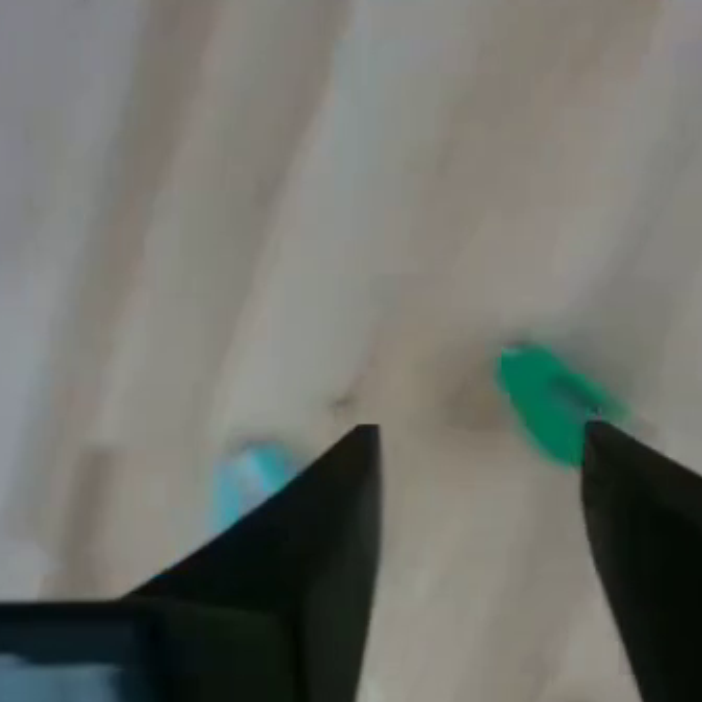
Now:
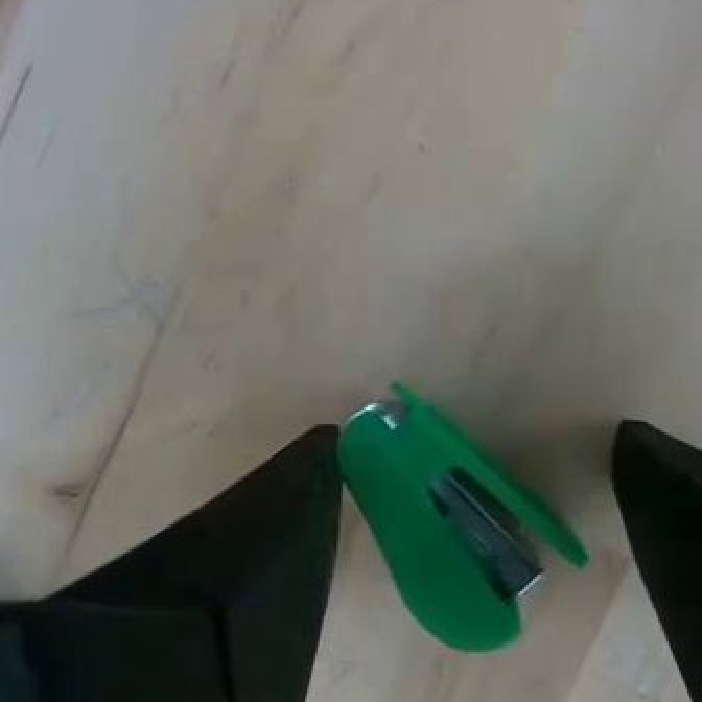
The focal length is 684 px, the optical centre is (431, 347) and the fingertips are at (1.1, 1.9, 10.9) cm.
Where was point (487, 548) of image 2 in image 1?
[576, 414]
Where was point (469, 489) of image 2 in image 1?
[570, 381]
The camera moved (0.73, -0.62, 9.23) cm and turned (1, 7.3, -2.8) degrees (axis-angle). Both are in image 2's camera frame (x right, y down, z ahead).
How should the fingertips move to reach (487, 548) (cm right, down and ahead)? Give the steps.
In image 1: (576, 414)
Lens distortion: small
With the camera's turn undone = (576, 414) rotated by (-1, -7.3, 2.8) degrees = (483, 430)
Disparity in y = 430 - 548 = -118 px
Pixels from centre = 430 - 347 = 83 px
Depth = (focal length × move down - pixels from centre × move ahead) / disparity = (684 × (-0.62) - 83 × 9.23) / (-118) = (-424.08 - 766.09) / (-118) = -1190.17 / (-118) = 10.1 cm
Right of the camera = (x - centre x) × depth / focal length = (487 - 431) × 10.1 / 684 = 0.8 cm
Down from the camera = (y - centre y) × depth / focal length = (548 - 347) × 10.1 / 684 = 3.0 cm
Offset = (right, down, depth) - fingertips = (0.8, 3.0, 10.1) - (1.1, 1.9, 10.9) = (-0.3, 1.1, -0.8) cm
Is that point where the fingertips would close? yes
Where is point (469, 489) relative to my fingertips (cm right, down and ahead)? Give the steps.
In image 1: (570, 381)
Lens distortion: small
With the camera's turn undone = (570, 381) rotated by (-1, -7.3, 2.8) degrees = (479, 397)
Disparity in y = 397 - 489 = -92 px
Pixels from centre = 397 - 347 = 50 px
Depth = (focal length × move down - pixels from centre × move ahead) / disparity = (684 × (-0.62) - 50 × 9.23) / (-92) = (-424.08 - 461.5) / (-92) = -885.58 / (-92) = 9.6 cm
Right of the camera = (x - centre x) × depth / focal length = (469 - 431) × 9.6 / 684 = 0.5 cm
Down from the camera = (y - centre y) × depth / focal length = (489 - 347) × 9.6 / 684 = 2.0 cm
Offset = (right, down, depth) - fingertips = (0.5, 2.0, 9.6) - (1.1, 1.9, 10.9) = (-0.6, 0.1, -1.3) cm
Is that point where the fingertips would close? yes
